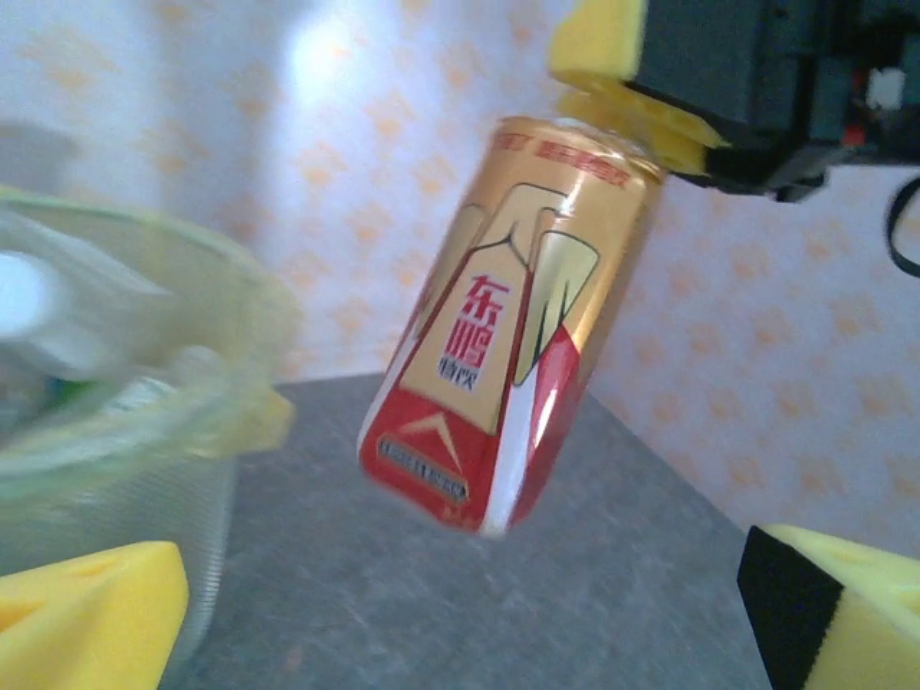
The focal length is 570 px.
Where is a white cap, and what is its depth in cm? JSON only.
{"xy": [30, 281], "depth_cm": 24.8}
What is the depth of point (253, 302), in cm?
33.5
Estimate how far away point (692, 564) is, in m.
0.639
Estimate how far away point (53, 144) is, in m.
0.464
